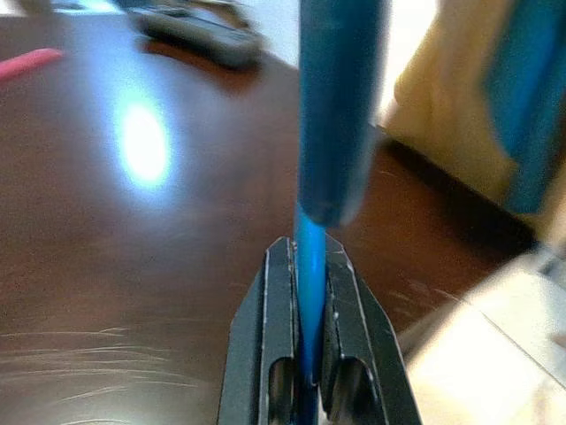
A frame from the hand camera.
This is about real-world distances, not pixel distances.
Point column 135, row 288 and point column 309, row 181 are 0.19 metres apart.
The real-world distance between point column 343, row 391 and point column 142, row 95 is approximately 0.41 metres.
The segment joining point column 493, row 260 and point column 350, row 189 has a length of 0.28 metres.
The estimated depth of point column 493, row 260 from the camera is 0.29 metres.
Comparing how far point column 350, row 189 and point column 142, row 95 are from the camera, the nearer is point column 350, row 189.
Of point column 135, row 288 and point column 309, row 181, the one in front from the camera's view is point column 309, row 181.
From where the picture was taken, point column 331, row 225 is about 0.07 metres away.
